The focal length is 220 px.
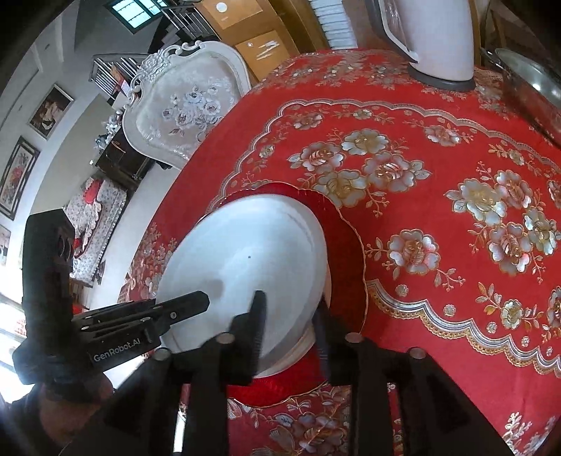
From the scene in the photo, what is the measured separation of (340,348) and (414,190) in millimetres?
185

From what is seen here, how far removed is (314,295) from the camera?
108mm

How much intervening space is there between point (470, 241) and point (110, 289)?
298.1cm

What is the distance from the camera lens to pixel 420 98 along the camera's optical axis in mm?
229

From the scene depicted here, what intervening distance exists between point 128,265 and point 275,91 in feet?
7.61

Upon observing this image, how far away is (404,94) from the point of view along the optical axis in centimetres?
24.4

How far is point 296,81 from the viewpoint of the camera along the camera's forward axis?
380 millimetres

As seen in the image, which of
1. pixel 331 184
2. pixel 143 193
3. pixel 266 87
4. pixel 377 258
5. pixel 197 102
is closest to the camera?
pixel 377 258

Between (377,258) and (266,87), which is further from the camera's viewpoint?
(266,87)

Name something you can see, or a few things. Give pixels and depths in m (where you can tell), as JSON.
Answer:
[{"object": "tabletop", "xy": [420, 105], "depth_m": 0.225}, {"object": "white chair", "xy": [185, 108], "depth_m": 0.593}, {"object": "red plate", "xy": [346, 253]}]

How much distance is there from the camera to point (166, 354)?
66 mm

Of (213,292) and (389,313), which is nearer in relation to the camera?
(389,313)

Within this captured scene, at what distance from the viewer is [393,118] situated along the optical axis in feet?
0.77

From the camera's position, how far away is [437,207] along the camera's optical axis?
0.17 m

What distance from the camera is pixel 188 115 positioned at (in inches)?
24.08

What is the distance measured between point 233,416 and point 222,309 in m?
0.13

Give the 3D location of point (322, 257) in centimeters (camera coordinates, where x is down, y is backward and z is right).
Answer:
(0.9, -12.1, 2.1)

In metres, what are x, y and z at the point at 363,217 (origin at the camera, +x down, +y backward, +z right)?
(-0.023, -0.204, 0.076)
